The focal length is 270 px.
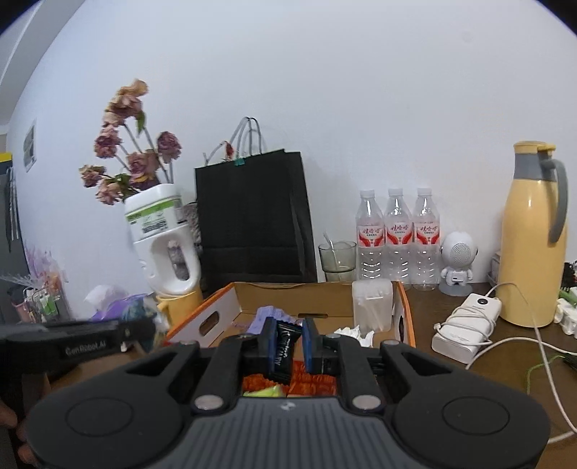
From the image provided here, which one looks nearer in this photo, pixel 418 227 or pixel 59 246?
pixel 418 227

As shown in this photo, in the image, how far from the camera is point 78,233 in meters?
1.048

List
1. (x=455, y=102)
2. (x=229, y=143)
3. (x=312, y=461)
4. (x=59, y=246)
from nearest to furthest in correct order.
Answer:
1. (x=312, y=461)
2. (x=455, y=102)
3. (x=229, y=143)
4. (x=59, y=246)

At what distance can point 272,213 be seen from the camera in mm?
545

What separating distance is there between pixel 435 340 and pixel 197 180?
590 mm

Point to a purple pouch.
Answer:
[267,314]

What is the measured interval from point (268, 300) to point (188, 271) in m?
0.170

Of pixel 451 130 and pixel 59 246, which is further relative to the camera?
pixel 59 246

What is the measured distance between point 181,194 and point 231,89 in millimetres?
338

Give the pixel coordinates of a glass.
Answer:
(337, 256)

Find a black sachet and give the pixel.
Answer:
(284, 346)

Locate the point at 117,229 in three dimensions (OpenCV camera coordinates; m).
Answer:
(-0.690, -0.122, 0.911)

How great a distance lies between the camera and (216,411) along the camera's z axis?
5.3 centimetres

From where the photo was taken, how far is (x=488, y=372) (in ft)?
0.866

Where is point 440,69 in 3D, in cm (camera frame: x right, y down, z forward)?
(33.7, -42.5, 41.3)

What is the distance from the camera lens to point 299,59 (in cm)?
51.0

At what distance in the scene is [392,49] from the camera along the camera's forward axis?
43.3 cm

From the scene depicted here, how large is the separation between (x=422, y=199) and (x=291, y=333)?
502mm

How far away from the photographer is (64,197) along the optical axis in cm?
102.5

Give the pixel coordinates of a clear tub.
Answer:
(371, 305)

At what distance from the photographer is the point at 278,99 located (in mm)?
562
